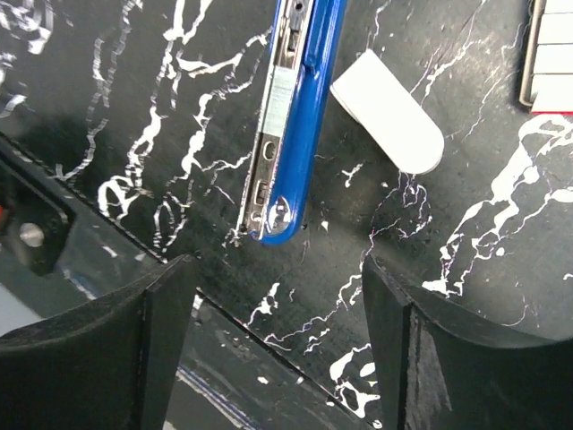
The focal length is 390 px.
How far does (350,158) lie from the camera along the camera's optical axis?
0.222 meters

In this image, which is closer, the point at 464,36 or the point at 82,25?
the point at 464,36

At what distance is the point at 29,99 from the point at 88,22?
0.078 m

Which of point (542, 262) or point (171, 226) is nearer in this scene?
point (542, 262)

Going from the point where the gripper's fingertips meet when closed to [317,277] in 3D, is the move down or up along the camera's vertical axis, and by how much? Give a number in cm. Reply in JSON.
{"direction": "down", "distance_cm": 2.0}

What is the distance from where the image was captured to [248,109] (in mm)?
235

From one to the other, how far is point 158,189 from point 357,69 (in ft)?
0.517

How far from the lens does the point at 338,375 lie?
25.8 centimetres

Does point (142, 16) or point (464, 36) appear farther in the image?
point (142, 16)

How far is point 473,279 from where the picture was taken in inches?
8.47

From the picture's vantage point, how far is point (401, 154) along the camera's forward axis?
0.175 meters

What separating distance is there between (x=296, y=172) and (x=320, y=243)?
47mm

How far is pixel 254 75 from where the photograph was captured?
228 mm

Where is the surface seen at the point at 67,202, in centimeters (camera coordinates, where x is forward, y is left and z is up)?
(30.4, 17.0, 0.9)

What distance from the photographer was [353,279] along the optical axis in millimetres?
239

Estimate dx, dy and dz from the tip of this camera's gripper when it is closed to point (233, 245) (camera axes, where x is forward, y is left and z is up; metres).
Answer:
(0.111, 0.032, -0.002)

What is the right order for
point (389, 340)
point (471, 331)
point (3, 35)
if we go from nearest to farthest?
point (471, 331)
point (389, 340)
point (3, 35)

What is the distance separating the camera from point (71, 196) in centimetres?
30.2

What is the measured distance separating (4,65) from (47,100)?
0.045 m

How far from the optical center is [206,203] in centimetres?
26.0

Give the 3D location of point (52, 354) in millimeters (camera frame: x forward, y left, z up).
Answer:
(62, 37, -22)

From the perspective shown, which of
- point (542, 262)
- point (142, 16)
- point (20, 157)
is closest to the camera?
point (542, 262)

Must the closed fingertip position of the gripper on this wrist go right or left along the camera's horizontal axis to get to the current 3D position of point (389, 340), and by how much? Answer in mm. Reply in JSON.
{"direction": "right", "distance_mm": 32}

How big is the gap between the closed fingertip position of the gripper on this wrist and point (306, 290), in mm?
108

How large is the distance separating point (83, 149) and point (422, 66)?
233 millimetres

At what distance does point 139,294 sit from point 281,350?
18.4cm

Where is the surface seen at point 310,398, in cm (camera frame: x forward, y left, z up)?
(27.3, -1.7, -13.0)
